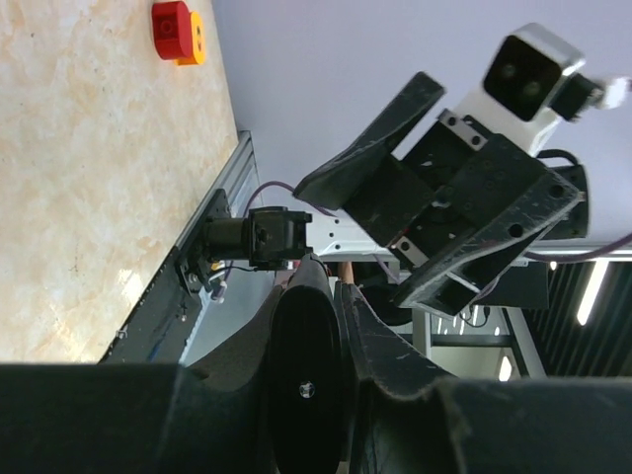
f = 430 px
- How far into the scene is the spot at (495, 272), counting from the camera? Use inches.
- approximately 9.8 in
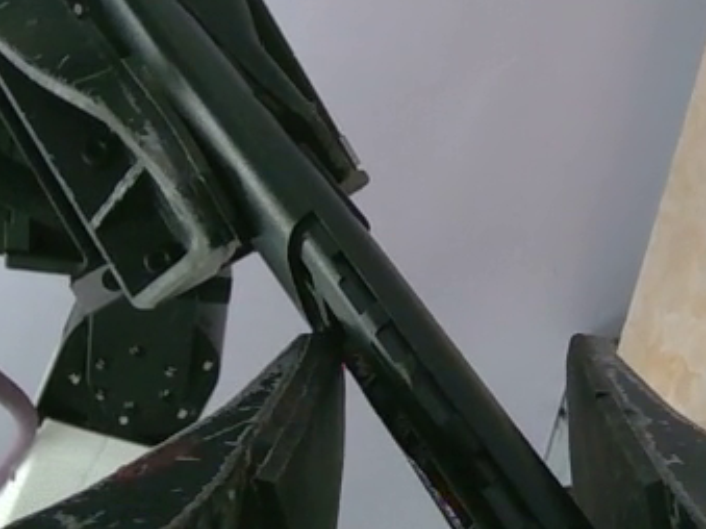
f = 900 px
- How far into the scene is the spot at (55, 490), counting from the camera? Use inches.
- approximately 14.4 in
